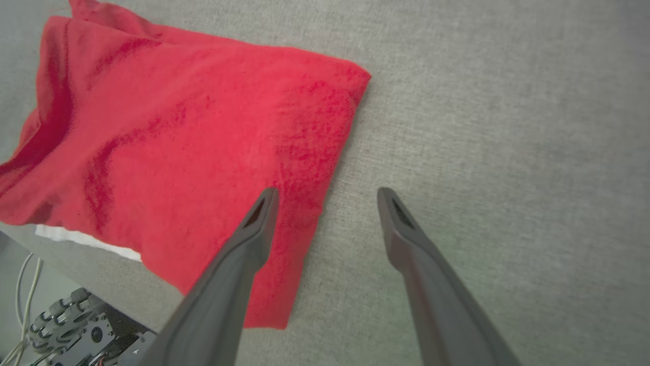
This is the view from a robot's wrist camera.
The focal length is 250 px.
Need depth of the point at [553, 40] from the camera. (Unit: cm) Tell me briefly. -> The point at [553, 40] appears at a camera distance of 13.8cm.
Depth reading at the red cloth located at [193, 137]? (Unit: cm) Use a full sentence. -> Along the camera's viewing axis, the red cloth located at [193, 137] is 14.6cm out.
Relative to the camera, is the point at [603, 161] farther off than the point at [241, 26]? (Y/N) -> N
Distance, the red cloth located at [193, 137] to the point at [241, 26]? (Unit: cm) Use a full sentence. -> Taking depth into account, the red cloth located at [193, 137] and the point at [241, 26] are 9.3cm apart.
